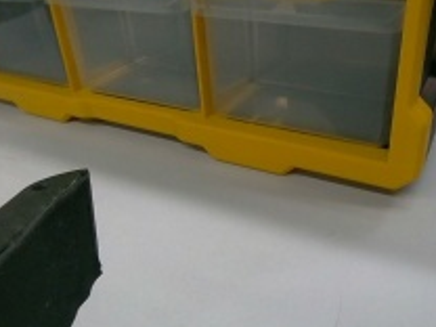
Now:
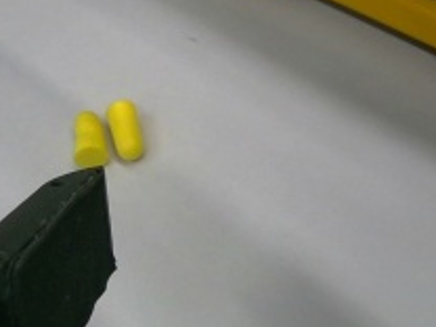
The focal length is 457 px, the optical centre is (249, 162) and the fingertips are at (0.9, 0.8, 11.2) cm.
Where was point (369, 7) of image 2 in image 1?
[132, 120]
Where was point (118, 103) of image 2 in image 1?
out of view
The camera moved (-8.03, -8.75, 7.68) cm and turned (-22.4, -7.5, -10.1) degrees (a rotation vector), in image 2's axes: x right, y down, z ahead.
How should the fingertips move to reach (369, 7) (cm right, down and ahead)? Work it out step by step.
Same point in image 1: (132, 120)
Lens distortion: small
With the camera's turn undone = (132, 120) rotated by (22.4, 7.5, 10.1) degrees = (211, -91)
Parallax in x = 211 - 369 = -158 px
Pixels from centre = 211 - 249 = -38 px
Depth = (focal length × move right - pixels from centre × move ahead) / parallax = (457 × (-8.03) - (-38) × 7.68) / (-158) = (-3669.71 - (-291.84)) / (-158) = -3377.87 / (-158) = 21.4 cm
Right of the camera = (x - centre x) × depth / focal length = (369 - 249) × 21.4 / 457 = 5.6 cm
Down from the camera = (y - centre y) × depth / focal length = (7 - 162) × 21.4 / 457 = -7.3 cm
Offset = (right, down, depth) - fingertips = (5.6, -7.3, 21.4) - (0.9, 0.8, 11.2) = (4.7, -8.1, 10.2) cm
Between the fingers? no
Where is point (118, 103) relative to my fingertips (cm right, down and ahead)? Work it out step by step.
Same point in image 1: out of view, so can't triangulate
Estimated depth ≈ 17.9 cm
Right of the camera = (x - centre x) × depth / focal length = (118 - 249) × 17.9 / 457 = -5.1 cm
Down from the camera = (y - centre y) × depth / focal length = (103 - 162) × 17.9 / 457 = -2.3 cm
Offset = (right, down, depth) - fingertips = (-5.1, -2.3, 17.9) - (0.9, 0.8, 11.2) = (-6.0, -3.1, 6.7) cm
Between the fingers? no
